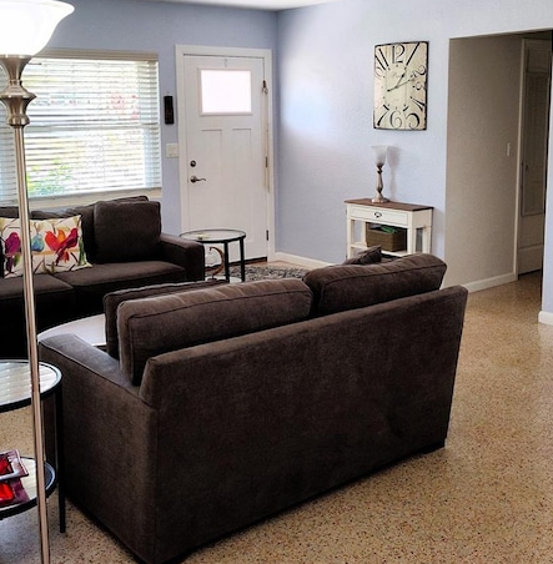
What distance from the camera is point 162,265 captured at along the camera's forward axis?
5.37 metres

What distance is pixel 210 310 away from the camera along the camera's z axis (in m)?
2.66

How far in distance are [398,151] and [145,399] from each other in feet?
14.2

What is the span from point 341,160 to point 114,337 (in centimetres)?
436

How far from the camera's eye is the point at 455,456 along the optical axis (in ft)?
11.2

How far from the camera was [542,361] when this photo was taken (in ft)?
15.2

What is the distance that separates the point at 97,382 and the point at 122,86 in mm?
4326

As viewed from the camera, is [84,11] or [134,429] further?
[84,11]

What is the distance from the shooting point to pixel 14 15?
1945 mm

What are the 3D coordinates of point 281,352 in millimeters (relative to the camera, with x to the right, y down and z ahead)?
(18, 238, 2696)

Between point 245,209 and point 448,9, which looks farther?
point 245,209

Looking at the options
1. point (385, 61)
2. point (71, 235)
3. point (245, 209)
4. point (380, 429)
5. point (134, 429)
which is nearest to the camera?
point (134, 429)

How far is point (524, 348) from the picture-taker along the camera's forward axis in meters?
4.87

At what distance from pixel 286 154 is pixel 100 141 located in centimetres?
182

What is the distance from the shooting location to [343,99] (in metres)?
6.72

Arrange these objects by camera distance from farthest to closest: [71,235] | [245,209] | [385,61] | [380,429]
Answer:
1. [245,209]
2. [385,61]
3. [71,235]
4. [380,429]

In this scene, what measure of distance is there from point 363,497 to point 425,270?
0.94 meters

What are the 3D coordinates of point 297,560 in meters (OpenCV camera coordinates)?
(0.07, 0.93, 2.68)

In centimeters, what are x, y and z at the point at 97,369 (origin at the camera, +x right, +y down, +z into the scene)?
(-60, 30, 271)

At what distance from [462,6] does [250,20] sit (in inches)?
88.2

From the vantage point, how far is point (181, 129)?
6.84 m

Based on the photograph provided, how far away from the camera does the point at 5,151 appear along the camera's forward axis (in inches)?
235

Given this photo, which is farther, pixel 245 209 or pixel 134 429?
pixel 245 209
